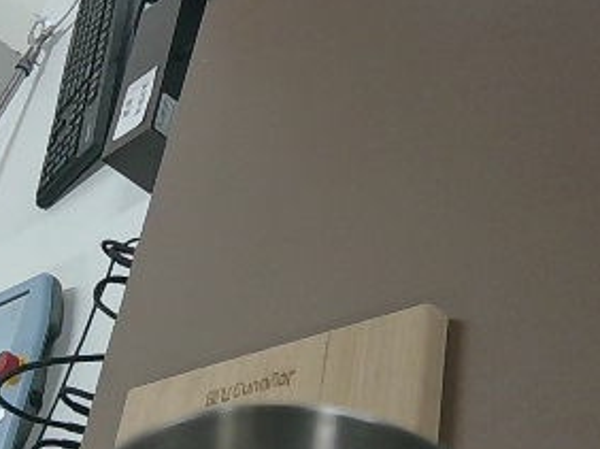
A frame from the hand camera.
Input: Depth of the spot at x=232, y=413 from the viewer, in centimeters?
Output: 24.5 cm
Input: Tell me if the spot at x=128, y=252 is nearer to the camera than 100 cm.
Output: yes
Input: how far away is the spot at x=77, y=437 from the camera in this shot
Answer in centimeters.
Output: 83.4 cm
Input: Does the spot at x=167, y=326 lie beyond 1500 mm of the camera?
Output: no
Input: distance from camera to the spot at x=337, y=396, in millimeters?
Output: 499 mm
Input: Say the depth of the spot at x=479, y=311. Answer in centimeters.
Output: 49.0 cm
